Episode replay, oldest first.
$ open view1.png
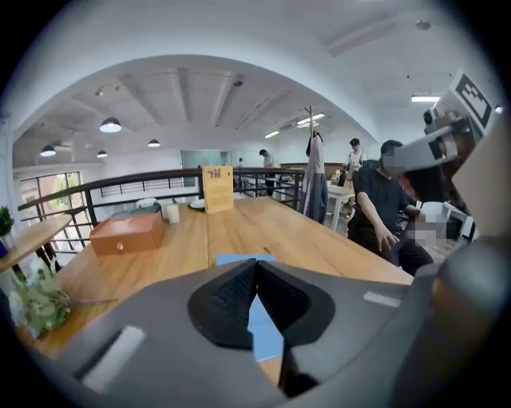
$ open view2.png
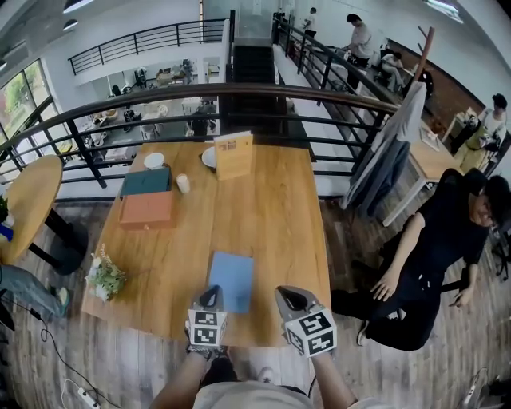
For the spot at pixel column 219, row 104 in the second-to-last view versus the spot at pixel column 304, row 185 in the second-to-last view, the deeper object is the spot at pixel column 219, row 104 in the second-to-last view.
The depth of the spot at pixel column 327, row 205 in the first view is 1.18 meters.
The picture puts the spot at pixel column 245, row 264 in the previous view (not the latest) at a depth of 0.10 meters.
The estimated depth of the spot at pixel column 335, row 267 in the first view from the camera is 0.25 meters.
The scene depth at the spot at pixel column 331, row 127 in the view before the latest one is 4.15 meters.
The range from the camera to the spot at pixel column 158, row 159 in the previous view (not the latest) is 4.84 meters.
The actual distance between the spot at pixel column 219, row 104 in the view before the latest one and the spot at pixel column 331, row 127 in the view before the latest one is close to 4.70 meters.
